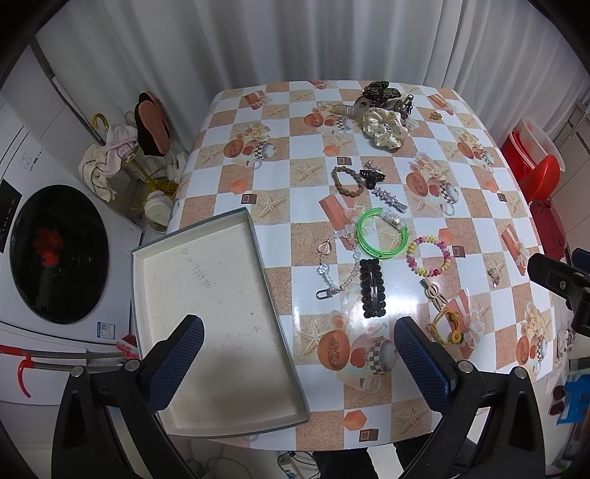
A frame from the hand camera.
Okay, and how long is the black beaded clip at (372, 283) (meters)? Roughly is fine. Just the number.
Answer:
0.08
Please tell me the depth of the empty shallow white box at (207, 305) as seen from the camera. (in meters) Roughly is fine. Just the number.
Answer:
0.30
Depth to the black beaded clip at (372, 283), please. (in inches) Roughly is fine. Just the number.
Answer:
12
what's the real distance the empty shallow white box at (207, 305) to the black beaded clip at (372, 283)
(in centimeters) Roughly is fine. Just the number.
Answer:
23
